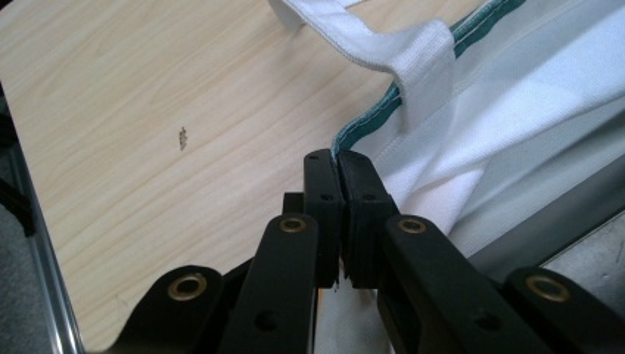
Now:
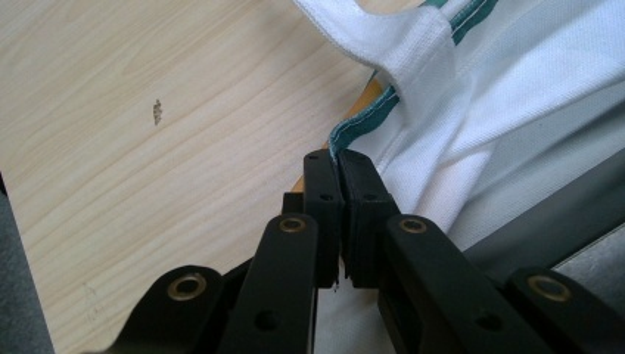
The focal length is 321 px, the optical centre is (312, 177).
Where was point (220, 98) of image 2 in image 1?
[241, 125]
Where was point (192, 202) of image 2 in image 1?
[216, 221]
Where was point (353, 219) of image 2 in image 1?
on the gripper
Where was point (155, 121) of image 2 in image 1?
[181, 146]
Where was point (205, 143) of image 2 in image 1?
[228, 167]
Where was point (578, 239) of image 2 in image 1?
[561, 251]
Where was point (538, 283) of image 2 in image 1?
on the gripper
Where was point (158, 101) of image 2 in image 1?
[183, 128]
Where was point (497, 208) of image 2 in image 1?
[491, 224]
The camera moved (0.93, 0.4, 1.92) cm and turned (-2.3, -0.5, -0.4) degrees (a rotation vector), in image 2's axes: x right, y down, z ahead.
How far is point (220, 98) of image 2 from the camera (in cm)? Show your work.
In image 1: (241, 125)
Lens distortion: small
Without the rotation = (241, 125) rotated by (2.3, 0.5, 0.4) degrees = (244, 111)
Disparity in x = 244 - 220 = 24 px
Pixels from centre = 244 - 312 = -68 px
Depth = (focal length * move right - pixels from centre * move ahead) / disparity = (321 * 0.93 - (-68) * 1.92) / 24 = (298.53 - (-130.56)) / 24 = 429.09 / 24 = 17.9 cm
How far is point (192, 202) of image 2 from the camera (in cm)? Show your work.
In image 1: (216, 221)
Lens distortion: small
Without the rotation = (216, 221) rotated by (2.3, 0.5, 0.4) degrees = (219, 207)
Disparity in x = 219 - 192 = 27 px
Pixels from centre = 219 - 312 = -93 px
Depth = (focal length * move right - pixels from centre * move ahead) / disparity = (321 * 0.93 - (-93) * 1.92) / 27 = (298.53 - (-178.56)) / 27 = 477.09 / 27 = 17.7 cm
